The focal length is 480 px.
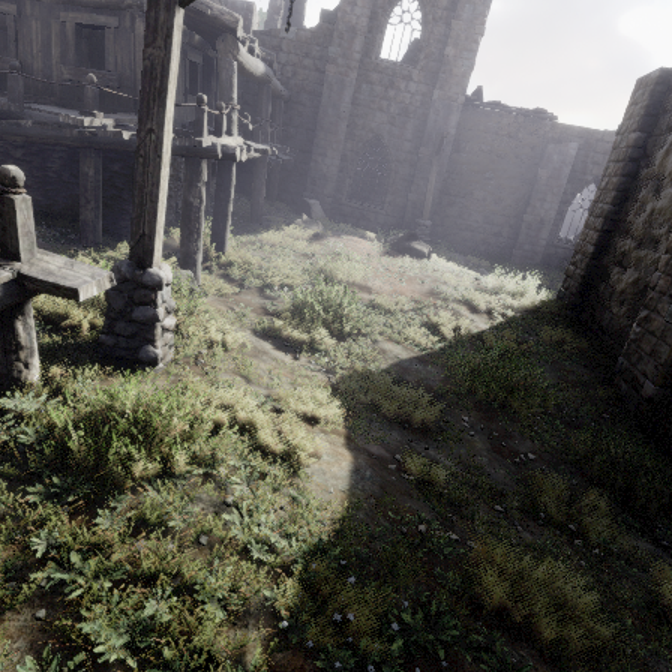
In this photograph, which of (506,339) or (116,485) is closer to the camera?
(116,485)

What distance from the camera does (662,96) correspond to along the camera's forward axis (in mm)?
10905

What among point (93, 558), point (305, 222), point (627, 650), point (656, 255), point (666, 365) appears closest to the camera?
point (93, 558)

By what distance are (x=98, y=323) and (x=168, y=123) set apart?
2.71 meters

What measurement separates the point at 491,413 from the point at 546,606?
4503 mm

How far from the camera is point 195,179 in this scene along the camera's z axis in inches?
358

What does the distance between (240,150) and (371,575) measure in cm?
971

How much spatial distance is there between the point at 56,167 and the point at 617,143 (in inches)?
549

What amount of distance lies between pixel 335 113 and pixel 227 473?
19.6 meters

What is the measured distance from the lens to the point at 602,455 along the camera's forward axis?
23.5ft

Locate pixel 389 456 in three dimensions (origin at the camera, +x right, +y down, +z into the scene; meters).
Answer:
(0.59, 1.37, 5.64)

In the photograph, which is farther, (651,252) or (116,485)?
(651,252)

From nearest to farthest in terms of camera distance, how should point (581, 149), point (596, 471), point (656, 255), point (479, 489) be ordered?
point (479, 489) < point (596, 471) < point (656, 255) < point (581, 149)

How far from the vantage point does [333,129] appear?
20.7m

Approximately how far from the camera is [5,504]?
3288 mm

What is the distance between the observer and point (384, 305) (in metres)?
11.0

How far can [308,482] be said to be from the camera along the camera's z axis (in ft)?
14.6

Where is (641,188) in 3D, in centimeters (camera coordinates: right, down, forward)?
(673, -331, 1096)

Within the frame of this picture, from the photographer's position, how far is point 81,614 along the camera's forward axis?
276 centimetres

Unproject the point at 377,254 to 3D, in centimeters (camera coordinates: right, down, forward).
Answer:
(126, -261, 1513)

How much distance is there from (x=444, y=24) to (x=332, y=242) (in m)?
12.1

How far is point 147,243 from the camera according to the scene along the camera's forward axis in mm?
5176

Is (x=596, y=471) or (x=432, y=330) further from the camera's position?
(x=432, y=330)
